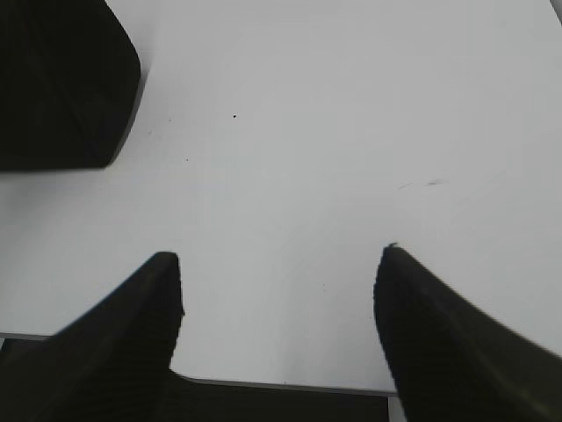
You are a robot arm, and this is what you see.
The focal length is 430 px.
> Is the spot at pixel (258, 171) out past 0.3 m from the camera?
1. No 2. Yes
2
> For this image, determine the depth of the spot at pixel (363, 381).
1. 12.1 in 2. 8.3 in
1
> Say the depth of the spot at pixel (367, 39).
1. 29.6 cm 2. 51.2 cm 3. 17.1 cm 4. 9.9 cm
2
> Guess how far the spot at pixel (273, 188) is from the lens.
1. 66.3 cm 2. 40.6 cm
2
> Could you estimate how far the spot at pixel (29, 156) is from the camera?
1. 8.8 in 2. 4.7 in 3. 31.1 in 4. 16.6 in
4
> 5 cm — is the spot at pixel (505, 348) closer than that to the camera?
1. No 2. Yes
1
